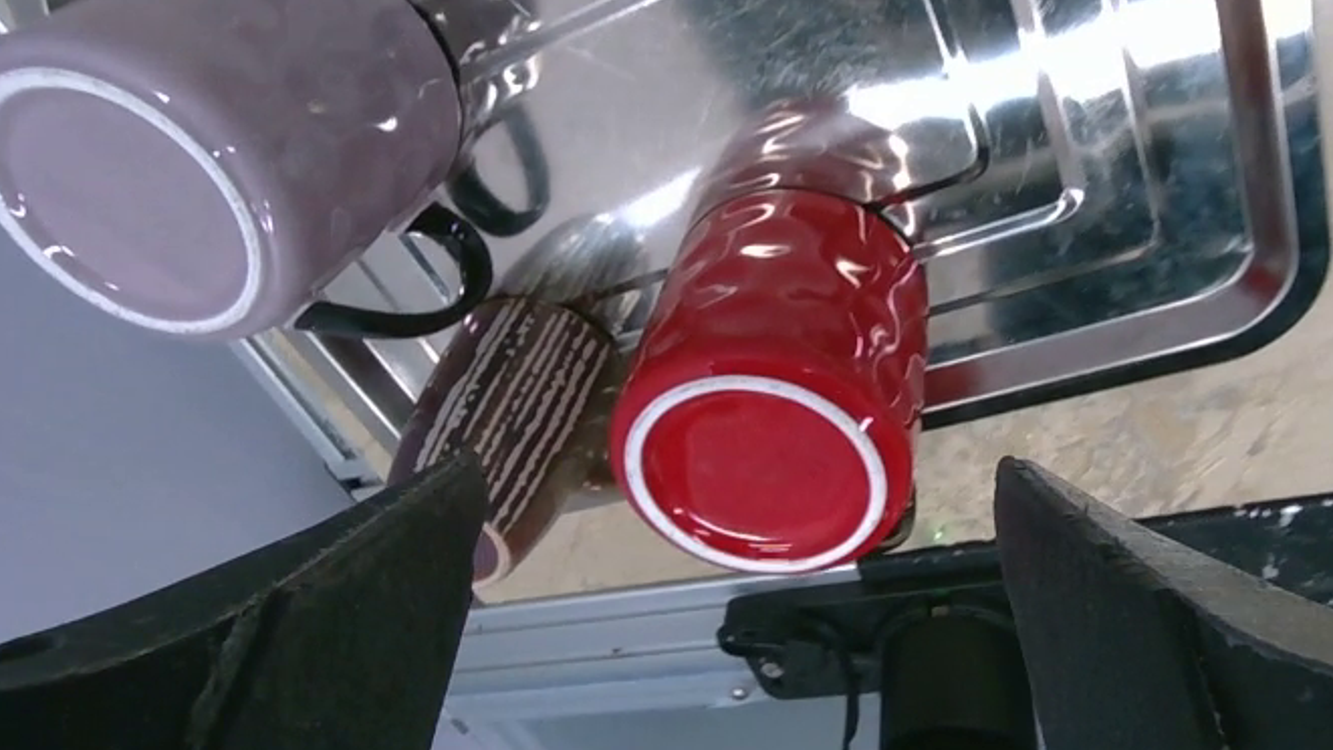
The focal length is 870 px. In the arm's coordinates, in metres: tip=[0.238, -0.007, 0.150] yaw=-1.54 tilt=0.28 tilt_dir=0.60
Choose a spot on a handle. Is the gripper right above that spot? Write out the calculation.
Handle: at (329, 317)
Going straight down, the gripper lands at: (828, 154)
Offset right in the picture ≈ -0.127 m
Offset up in the picture ≈ -0.026 m
Picture right, in the arm's axes = (cos(yaw), sin(yaw)) = (cos(-1.54), sin(-1.54)) = (0.031, -1.000)
Picture up, in the arm's axes = (-sin(yaw), cos(yaw)) = (1.000, 0.031)
Move = offset right × picture right + offset up × picture up = -0.127 × (0.031, -1.000) + (-0.026) × (1.000, 0.031) = (-0.030, 0.126) m
New position = tip + move = (0.238, -0.007) + (-0.030, 0.126) = (0.208, 0.119) m
Length of the move = √((-0.030)² + 0.126²) = 0.130 m
Lined up (within 0.02 m)? 0.130 ≥ 0.02, so no
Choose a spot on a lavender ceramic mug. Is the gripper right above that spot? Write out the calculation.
Lavender ceramic mug: at (210, 123)
Going straight down, the gripper lands at: (828, 154)
Offset right in the picture ≈ -0.128 m
Offset up in the picture ≈ 0.034 m
Picture right, in the arm's axes = (cos(yaw), sin(yaw)) = (cos(-1.54), sin(-1.54)) = (0.031, -1.000)
Picture up, in the arm's axes = (-sin(yaw), cos(yaw)) = (1.000, 0.031)
Move = offset right × picture right + offset up × picture up = -0.128 × (0.031, -1.000) + 0.034 × (1.000, 0.031) = (0.030, 0.129) m
New position = tip + move = (0.238, -0.007) + (0.030, 0.129) = (0.268, 0.122) m
Length of the move = √(0.030² + 0.129²) = 0.132 m
Lined up (within 0.02 m)? 0.132 ≥ 0.02, so no
